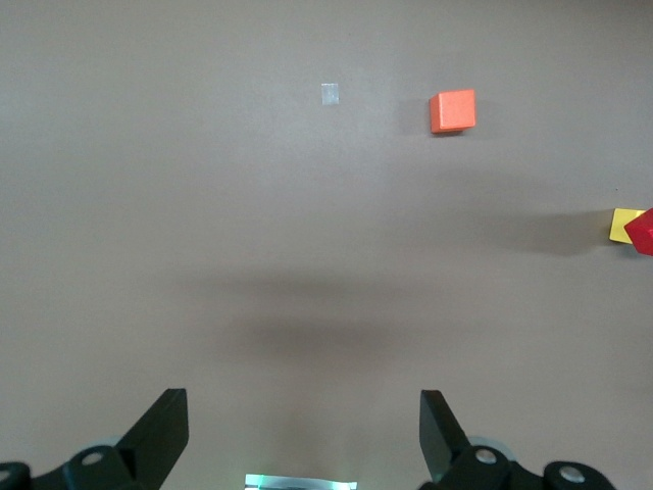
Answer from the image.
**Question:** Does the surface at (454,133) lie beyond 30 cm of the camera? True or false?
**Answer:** true

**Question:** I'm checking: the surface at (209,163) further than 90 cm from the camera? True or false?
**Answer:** false

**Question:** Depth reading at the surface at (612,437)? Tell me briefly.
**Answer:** 67.8 cm or so.

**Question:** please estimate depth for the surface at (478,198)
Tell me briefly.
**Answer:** Somewhere near 60.6 cm.

